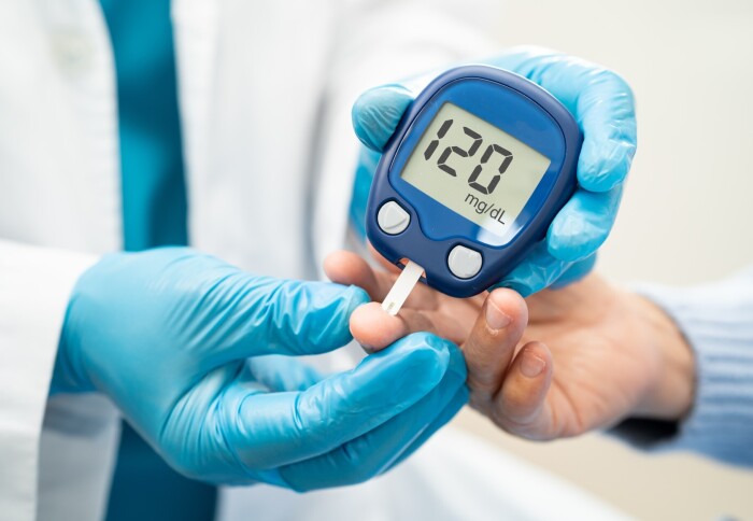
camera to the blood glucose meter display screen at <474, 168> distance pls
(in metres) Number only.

0.377

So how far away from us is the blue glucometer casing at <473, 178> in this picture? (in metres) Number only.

0.377

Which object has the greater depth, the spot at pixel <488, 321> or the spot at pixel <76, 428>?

spot at pixel <76, 428>

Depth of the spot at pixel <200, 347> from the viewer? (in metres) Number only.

0.385

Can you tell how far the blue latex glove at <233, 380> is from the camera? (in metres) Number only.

0.399

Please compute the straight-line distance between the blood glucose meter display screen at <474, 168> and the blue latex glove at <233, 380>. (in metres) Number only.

0.118

